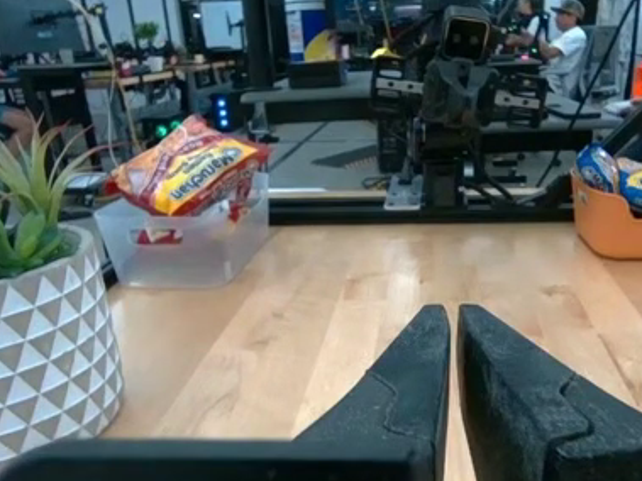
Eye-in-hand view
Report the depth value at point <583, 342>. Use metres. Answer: I'd say 0.425 metres.
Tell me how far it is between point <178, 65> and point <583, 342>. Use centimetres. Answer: It's about 533.9 centimetres.
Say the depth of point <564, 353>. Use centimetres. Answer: Point <564, 353> sits about 41.5 centimetres away.
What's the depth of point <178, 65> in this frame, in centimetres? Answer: Point <178, 65> sits about 526.5 centimetres away.
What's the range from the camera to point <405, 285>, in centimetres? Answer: Roughly 56.6 centimetres.
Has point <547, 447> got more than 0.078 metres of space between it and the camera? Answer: No.
